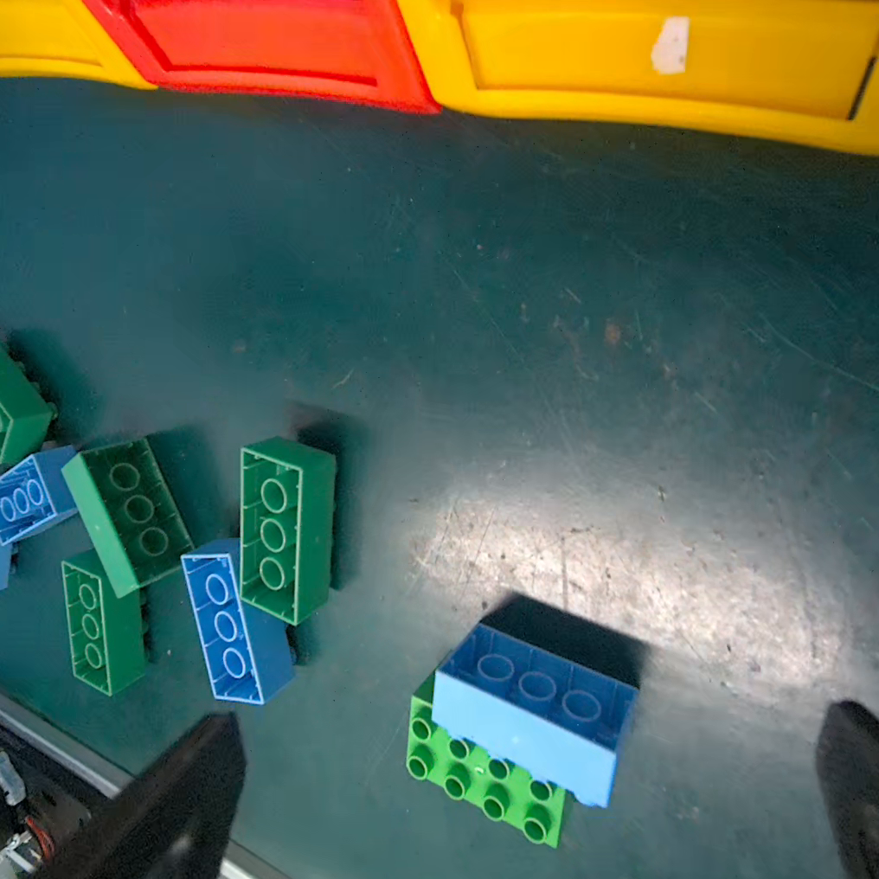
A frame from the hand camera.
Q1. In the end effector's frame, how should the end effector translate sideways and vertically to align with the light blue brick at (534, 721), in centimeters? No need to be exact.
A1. Right: 1 cm, then down: 7 cm.

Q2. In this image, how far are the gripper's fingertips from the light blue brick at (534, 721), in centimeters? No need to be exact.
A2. Approx. 10 cm.

